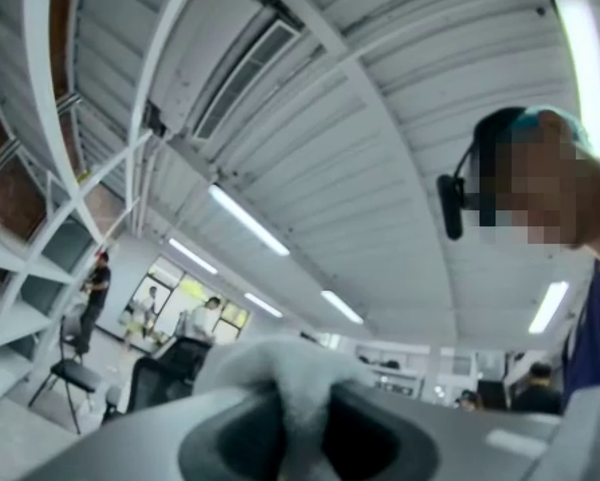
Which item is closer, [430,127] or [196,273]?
[430,127]

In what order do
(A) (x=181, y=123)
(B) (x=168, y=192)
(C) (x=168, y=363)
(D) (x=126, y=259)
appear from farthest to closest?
(D) (x=126, y=259) > (B) (x=168, y=192) > (A) (x=181, y=123) > (C) (x=168, y=363)

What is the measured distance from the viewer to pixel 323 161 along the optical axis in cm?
187.5

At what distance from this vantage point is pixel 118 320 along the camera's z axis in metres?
3.543

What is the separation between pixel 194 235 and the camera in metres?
3.754

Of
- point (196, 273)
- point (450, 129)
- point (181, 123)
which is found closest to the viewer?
point (450, 129)

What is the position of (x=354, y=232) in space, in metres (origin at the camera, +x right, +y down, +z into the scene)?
(0.650, -0.106, 2.399)

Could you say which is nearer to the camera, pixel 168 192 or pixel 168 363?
pixel 168 363

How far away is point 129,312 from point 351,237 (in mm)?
5221

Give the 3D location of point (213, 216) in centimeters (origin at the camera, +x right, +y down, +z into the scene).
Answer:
(-141.5, -42.7, 321.7)

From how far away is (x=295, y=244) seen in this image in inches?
118.45

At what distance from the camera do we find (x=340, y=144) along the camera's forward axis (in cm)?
169.2

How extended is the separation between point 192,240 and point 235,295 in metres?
2.174

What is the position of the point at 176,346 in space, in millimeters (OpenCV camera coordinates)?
(-575, 464, 751)

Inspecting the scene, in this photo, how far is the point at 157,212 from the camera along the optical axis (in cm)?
337.1

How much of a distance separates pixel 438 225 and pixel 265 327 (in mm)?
4734

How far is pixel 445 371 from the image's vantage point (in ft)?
10.159

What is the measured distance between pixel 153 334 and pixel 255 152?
5011 millimetres

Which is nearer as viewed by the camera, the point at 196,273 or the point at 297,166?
the point at 297,166

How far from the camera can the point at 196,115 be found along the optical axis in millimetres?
1584

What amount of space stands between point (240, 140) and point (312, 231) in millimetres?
1375

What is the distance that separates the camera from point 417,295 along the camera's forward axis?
2.786 metres

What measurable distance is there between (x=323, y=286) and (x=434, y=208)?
2.073 meters
